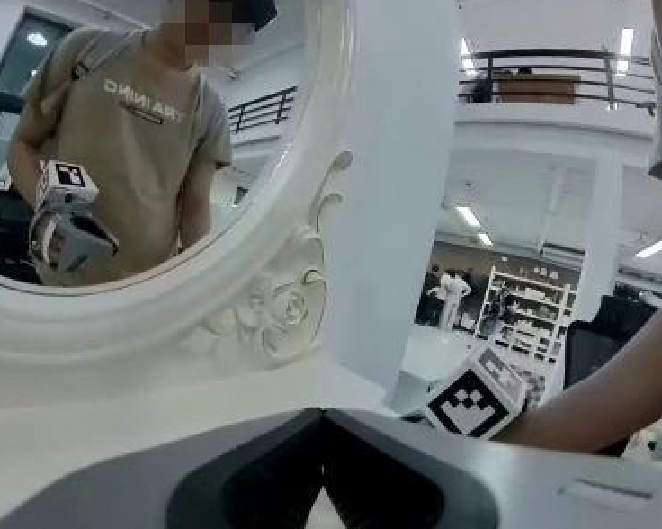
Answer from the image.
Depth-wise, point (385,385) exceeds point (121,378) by 62 centimetres.
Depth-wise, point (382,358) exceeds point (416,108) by 15 centimetres.
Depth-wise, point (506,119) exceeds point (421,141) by 166 centimetres.
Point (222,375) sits 30 centimetres from the camera.
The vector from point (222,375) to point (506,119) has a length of 319 centimetres.
